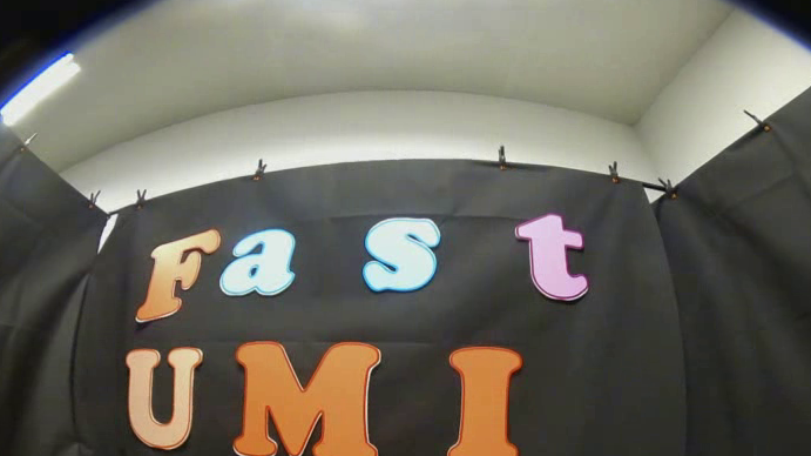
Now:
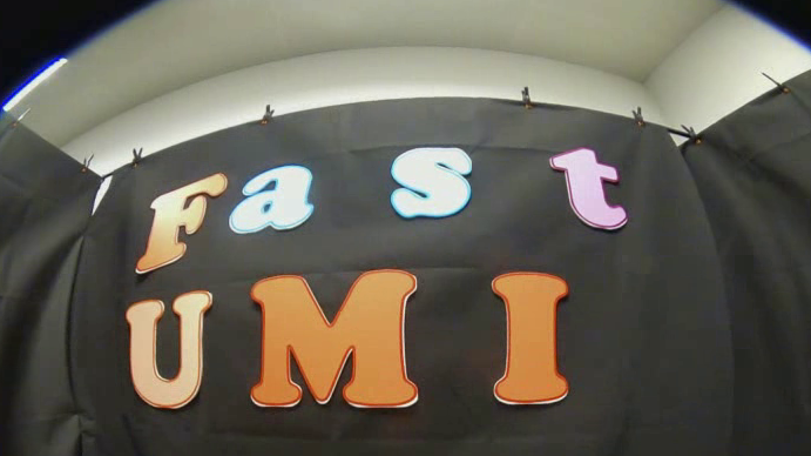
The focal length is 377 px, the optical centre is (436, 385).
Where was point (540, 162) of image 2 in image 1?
[506, 232]
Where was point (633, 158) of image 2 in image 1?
[602, 220]
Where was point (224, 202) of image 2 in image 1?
[217, 261]
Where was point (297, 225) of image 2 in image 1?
[279, 292]
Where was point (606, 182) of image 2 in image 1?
[570, 250]
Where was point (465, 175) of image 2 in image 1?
[432, 248]
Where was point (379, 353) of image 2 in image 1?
[345, 418]
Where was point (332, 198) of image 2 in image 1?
[311, 267]
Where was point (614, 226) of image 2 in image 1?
[573, 296]
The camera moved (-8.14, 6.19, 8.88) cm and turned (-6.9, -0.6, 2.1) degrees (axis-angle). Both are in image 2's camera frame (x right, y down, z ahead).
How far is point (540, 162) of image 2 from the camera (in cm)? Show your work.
In image 1: (506, 232)
Lens distortion: too large to triangulate
Depth by eye ≈ 76.1 cm
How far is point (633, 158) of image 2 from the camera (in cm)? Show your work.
In image 1: (602, 220)
Lens distortion: too large to triangulate
Depth by eye ≈ 76.0 cm
